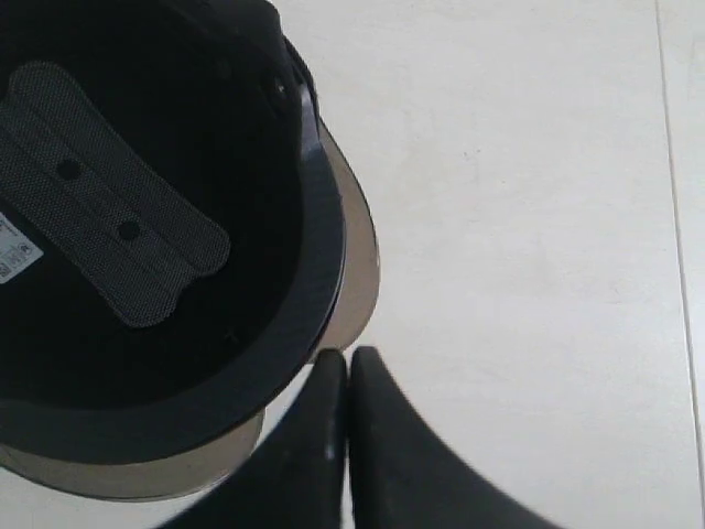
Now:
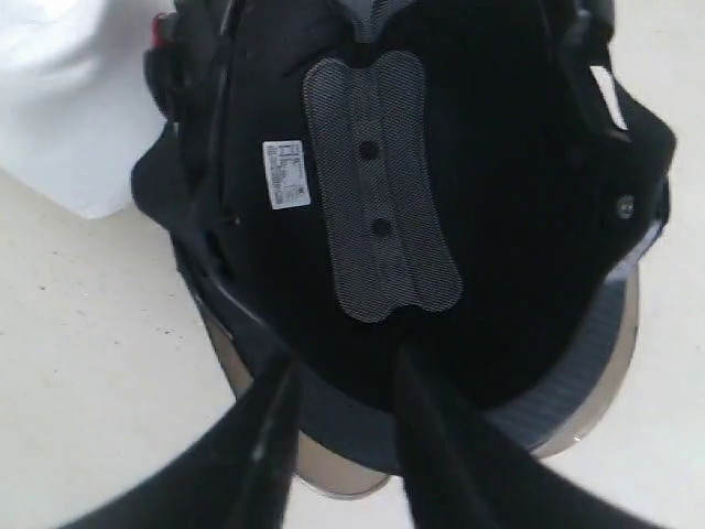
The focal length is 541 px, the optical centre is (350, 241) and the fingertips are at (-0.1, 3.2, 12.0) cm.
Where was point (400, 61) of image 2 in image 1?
[32, 73]
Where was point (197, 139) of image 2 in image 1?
out of view
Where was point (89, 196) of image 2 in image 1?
out of view
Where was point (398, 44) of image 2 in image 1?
[17, 59]
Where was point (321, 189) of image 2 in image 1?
[44, 233]
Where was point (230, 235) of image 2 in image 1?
out of view
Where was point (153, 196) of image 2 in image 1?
out of view
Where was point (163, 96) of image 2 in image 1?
out of view
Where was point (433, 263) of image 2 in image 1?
[193, 231]
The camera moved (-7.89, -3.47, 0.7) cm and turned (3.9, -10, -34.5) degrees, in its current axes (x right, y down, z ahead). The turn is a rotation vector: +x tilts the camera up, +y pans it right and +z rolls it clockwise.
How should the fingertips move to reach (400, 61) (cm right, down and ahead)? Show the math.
In image 1: (32, 73)
Lens distortion: small
Without the rotation = (32, 73) rotated by (-3.9, 10, 34.5) degrees = (273, 9)
Parallax in x = 273 - 400 = -127 px
Pixels from centre = 273 - 350 = -77 px
Depth = (focal length * move right - pixels from centre * move ahead) / parallax = (541 * (-7.89) - (-77) * 0.7) / (-127) = (-4268.49 - (-53.9)) / (-127) = -4214.59 / (-127) = 33.2 cm
Right of the camera = (x - centre x) * depth / focal length = (400 - 350) * 33.2 / 541 = 3.1 cm
Down from the camera = (y - centre y) * depth / focal length = (61 - 241) * 33.2 / 541 = -11.0 cm
Offset = (right, down, depth) - fingertips = (3.1, -11.0, 33.2) - (-0.1, 3.2, 12.0) = (3.2, -14.2, 21.2) cm
Would closing now pinch that exact spot? no
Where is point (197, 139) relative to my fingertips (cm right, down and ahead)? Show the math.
In image 1: out of view, so can't triangulate
Estimated depth ≈ 23.7 cm
Right of the camera = (x - centre x) * depth / focal length = (197 - 350) * 23.7 / 541 = -6.7 cm
Down from the camera = (y - centre y) * depth / focal length = (139 - 241) * 23.7 / 541 = -4.5 cm
Offset = (right, down, depth) - fingertips = (-6.7, -4.5, 23.7) - (-0.1, 3.2, 12.0) = (-6.6, -7.7, 11.7) cm
Would closing now pinch that exact spot? no
